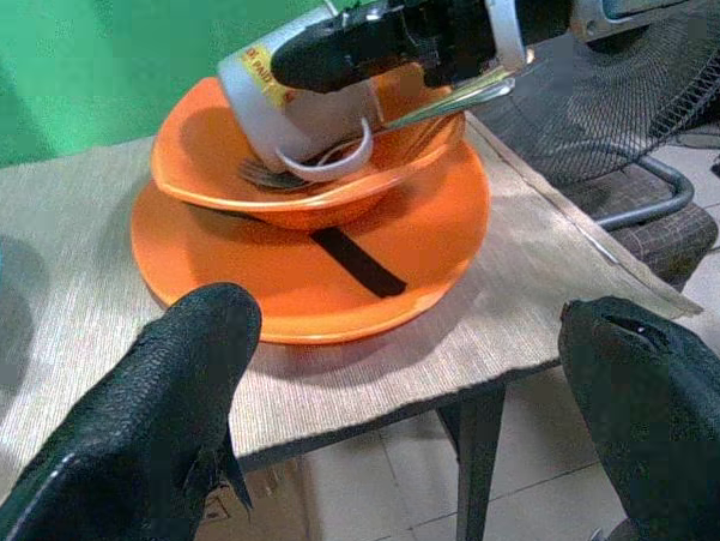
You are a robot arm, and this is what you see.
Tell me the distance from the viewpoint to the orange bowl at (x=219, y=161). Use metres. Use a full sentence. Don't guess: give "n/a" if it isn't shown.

The camera sees the orange bowl at (x=219, y=161) at a depth of 0.301 m.

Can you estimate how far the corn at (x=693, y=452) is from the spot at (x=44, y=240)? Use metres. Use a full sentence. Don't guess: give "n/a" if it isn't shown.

n/a

